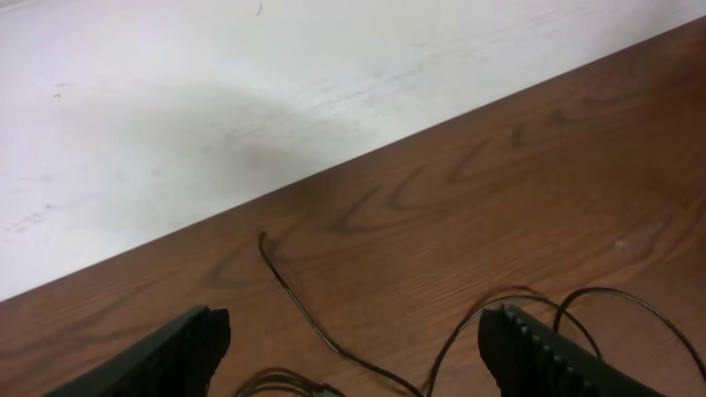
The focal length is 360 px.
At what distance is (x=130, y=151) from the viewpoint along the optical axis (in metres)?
0.405

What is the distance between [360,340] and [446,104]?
0.393m

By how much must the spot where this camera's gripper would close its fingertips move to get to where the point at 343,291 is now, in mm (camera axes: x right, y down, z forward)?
(-15, 95, 404)

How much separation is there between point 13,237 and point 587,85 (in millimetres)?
914

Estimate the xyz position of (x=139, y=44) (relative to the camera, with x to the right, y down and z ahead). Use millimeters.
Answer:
(-193, -138, 317)

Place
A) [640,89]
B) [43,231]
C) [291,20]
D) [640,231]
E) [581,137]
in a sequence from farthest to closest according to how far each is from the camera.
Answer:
[640,89] → [581,137] → [640,231] → [43,231] → [291,20]

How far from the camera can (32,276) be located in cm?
50.6

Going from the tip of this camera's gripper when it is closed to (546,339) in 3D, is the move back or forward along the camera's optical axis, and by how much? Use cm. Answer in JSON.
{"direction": "back", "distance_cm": 2.3}

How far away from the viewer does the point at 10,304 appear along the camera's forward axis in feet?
1.695

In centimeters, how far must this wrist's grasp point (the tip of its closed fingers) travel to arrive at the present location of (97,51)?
34.9

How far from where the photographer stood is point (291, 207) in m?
0.568

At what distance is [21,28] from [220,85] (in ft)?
0.518

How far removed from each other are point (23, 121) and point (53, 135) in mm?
25

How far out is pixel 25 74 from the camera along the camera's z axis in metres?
0.299

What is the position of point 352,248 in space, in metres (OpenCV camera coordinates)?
(-0.004, 0.073, 0.529)

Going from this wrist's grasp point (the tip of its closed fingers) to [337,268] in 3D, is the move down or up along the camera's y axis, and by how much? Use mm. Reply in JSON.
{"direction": "down", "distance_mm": 66}

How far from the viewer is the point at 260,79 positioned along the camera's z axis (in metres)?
0.402

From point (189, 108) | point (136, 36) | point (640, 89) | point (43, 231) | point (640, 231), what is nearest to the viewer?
point (136, 36)

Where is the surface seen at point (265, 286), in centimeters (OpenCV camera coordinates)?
(-12.8, 12.4, 50.9)

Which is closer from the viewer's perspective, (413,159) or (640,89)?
(413,159)

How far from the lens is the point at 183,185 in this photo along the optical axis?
0.487 meters

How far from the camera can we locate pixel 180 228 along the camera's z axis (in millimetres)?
561

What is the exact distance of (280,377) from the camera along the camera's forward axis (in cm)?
45.1

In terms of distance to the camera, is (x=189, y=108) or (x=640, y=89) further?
(x=640, y=89)

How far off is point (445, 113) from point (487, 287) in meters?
0.297

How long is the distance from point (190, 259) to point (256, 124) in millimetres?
237
